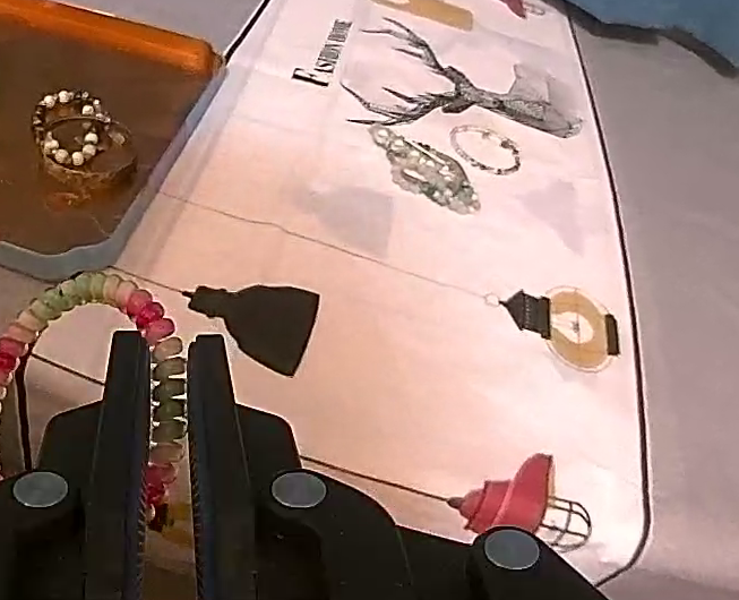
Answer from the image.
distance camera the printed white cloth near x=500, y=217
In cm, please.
46.6 centimeters.
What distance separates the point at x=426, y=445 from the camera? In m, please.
0.334 meters.
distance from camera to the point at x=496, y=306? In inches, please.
16.1 inches.
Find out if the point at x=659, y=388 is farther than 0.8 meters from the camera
Nope.
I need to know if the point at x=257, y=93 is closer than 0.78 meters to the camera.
Yep.
